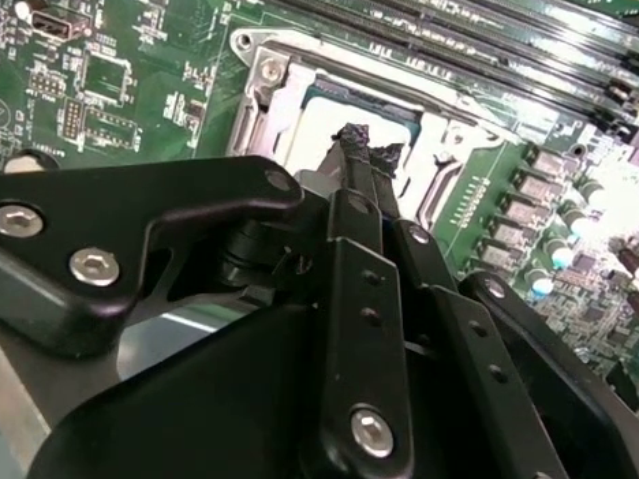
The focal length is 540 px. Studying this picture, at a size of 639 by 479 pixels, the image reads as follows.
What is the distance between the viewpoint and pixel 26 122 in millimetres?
204

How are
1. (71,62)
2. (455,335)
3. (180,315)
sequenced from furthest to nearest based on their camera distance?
(180,315) → (71,62) → (455,335)

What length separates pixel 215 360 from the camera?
7.3cm

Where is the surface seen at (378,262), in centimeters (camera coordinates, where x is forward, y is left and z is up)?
(9.9, -1.1, -0.4)

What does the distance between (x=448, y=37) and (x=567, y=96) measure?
0.05m

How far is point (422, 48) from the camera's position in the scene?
179 millimetres

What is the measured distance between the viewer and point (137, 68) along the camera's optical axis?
19.1 centimetres

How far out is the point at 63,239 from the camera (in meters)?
0.07

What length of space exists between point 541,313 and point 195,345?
0.19m

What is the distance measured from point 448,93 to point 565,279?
0.09m

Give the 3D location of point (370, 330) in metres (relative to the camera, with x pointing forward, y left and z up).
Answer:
(0.080, -0.007, -0.013)

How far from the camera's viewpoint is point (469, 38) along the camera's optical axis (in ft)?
0.58

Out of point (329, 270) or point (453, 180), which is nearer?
point (329, 270)

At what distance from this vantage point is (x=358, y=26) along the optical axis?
0.579 feet

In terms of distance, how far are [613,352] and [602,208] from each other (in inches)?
2.87

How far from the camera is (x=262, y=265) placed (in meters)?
0.11

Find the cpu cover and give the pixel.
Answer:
(268, 98)
